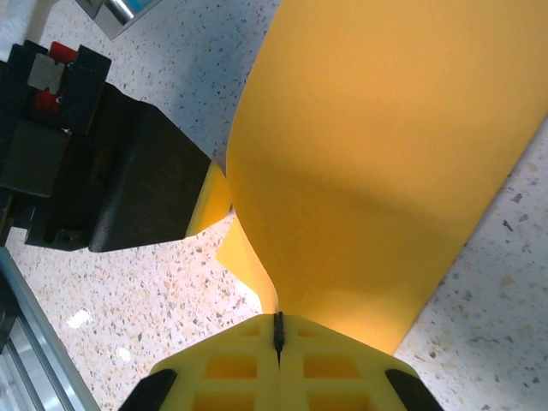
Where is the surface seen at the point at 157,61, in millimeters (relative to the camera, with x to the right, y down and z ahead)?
(-80, -101, 227)

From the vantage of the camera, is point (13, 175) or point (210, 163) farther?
point (210, 163)

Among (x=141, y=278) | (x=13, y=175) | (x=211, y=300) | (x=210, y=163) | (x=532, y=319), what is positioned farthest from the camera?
(x=141, y=278)

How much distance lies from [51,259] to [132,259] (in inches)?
4.10

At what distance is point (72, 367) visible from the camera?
24.3cm

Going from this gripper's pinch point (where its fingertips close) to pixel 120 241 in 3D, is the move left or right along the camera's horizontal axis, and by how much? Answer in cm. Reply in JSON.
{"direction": "left", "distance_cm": 6.1}

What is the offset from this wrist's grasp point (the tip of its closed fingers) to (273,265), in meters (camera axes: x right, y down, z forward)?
(-0.002, -0.008, 0.064)

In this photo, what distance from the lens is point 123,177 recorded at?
0.12m

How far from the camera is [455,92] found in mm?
125

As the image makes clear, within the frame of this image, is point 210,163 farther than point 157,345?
No

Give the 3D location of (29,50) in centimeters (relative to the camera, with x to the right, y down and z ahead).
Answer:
(-6.5, -4.2, 8.8)

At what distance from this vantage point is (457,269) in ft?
0.41

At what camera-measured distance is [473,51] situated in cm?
12.4

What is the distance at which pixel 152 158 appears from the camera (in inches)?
5.06

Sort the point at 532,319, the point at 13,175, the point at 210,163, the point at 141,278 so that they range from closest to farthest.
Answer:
the point at 13,175, the point at 532,319, the point at 210,163, the point at 141,278

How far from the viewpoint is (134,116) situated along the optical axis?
12.5 centimetres

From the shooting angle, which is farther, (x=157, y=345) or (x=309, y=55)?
(x=157, y=345)

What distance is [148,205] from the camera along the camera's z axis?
13.2 centimetres

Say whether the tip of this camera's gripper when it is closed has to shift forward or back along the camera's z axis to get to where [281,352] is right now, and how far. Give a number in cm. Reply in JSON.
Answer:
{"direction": "back", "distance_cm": 2.4}

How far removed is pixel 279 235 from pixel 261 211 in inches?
0.61

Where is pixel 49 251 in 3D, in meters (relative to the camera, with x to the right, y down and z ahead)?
(-0.188, 0.035, 0.276)

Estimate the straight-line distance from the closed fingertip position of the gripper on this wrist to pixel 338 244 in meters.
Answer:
0.06

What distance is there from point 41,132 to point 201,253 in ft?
0.37

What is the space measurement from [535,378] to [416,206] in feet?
0.22

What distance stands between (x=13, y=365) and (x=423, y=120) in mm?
366

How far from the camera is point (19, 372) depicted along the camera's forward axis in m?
0.28

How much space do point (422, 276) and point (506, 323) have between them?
3.0 centimetres
